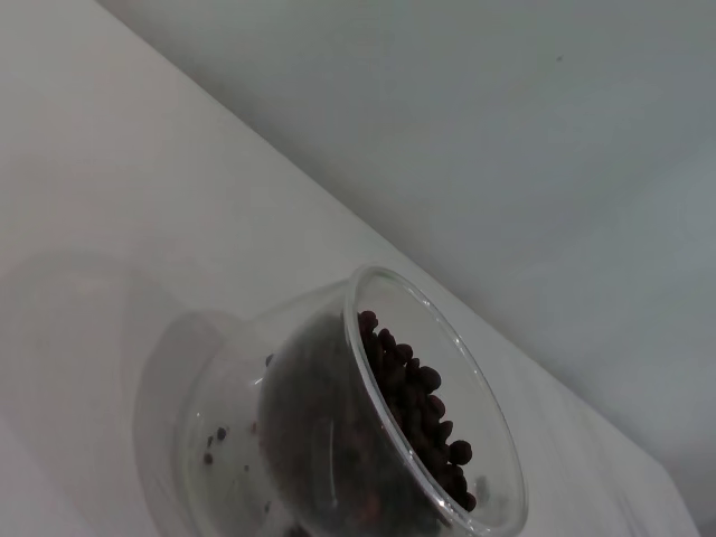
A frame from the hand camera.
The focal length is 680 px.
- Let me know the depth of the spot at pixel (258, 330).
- It's roughly 0.275m from the lens.
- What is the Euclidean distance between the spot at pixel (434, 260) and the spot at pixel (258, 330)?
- 0.263m or so.
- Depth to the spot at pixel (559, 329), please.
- The depth is 0.603m.
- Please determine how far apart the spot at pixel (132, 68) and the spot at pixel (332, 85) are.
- 0.116m or so.
